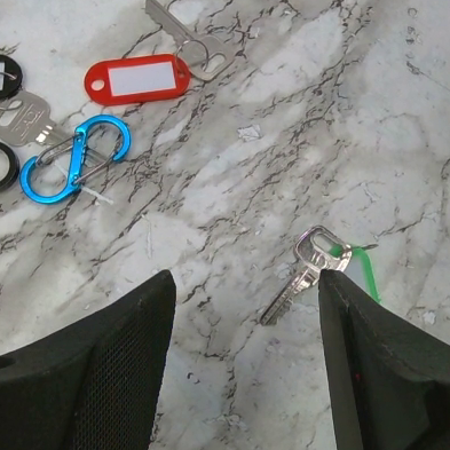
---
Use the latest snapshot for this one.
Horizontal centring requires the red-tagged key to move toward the right.
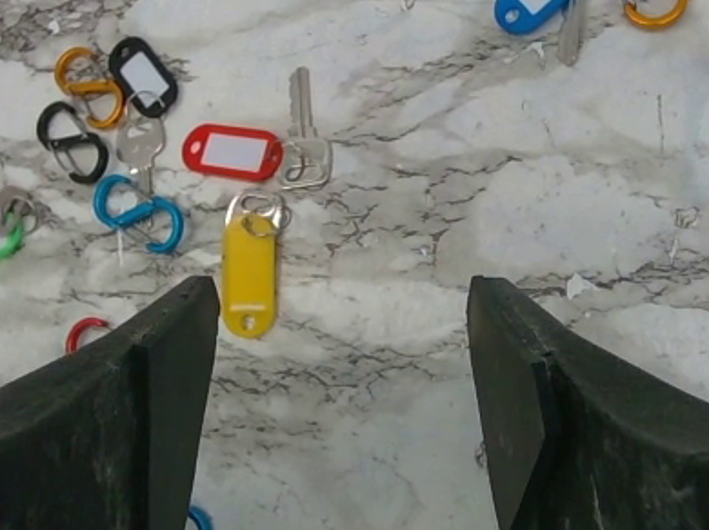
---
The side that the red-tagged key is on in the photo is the left.
